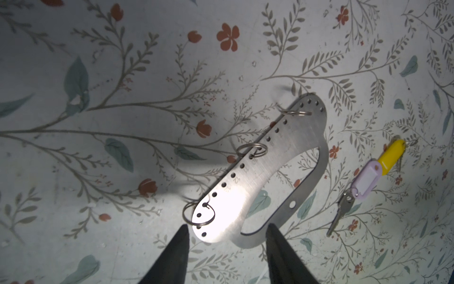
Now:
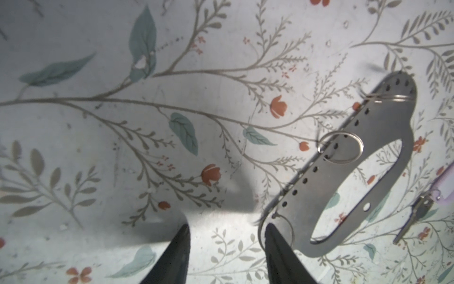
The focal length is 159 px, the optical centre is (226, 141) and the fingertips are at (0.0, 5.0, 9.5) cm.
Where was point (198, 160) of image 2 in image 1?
[134, 176]
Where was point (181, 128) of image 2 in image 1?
[117, 150]
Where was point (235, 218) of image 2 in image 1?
[174, 224]
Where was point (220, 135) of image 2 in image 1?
[154, 154]
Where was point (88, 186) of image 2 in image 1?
[29, 205]
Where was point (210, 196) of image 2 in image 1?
[149, 206]
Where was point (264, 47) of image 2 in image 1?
[185, 83]
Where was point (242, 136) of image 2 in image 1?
[174, 154]
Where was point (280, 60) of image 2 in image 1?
[200, 92]
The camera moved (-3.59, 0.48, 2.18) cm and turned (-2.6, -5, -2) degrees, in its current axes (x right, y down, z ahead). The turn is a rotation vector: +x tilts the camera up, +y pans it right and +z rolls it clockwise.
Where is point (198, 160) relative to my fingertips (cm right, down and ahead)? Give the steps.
Same point in image 1: (134, 176)
Lens distortion: small
With the camera's turn undone = (134, 176) rotated by (2.6, 5, 2) degrees = (151, 164)
Shift in x = 151 - 198 = -47 px
Pixels from centre = 151 - 226 = -75 px
Depth = (focal length × move right - pixels from centre × move ahead) / shift = (159 × (-3.59) - (-75) × 2.18) / (-47) = (-570.81 - (-163.5)) / (-47) = -407.31 / (-47) = 8.7 cm
Right of the camera = (x - centre x) × depth / focal length = (198 - 226) × 8.7 / 159 = -1.5 cm
Down from the camera = (y - centre y) × depth / focal length = (160 - 141) × 8.7 / 159 = 1.0 cm
Offset = (right, down, depth) - fingertips = (-1.5, 1.0, 8.7) - (0.0, 5.0, 9.5) = (-1.5, -4.0, -0.8) cm
Between the fingers? no
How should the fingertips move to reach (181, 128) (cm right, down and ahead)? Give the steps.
Same point in image 1: (117, 150)
Lens distortion: small
With the camera's turn undone = (117, 150) rotated by (2.6, 5, 2) degrees = (136, 139)
Shift in x = 136 - 181 = -45 px
Pixels from centre = 136 - 226 = -90 px
Depth = (focal length × move right - pixels from centre × move ahead) / shift = (159 × (-3.59) - (-90) × 2.18) / (-45) = (-570.81 - (-196.2)) / (-45) = -374.61 / (-45) = 8.3 cm
Right of the camera = (x - centre x) × depth / focal length = (181 - 226) × 8.3 / 159 = -2.3 cm
Down from the camera = (y - centre y) × depth / focal length = (128 - 141) × 8.3 / 159 = -0.7 cm
Offset = (right, down, depth) - fingertips = (-2.3, -0.7, 8.3) - (0.0, 5.0, 9.5) = (-2.3, -5.7, -1.2) cm
Between the fingers? no
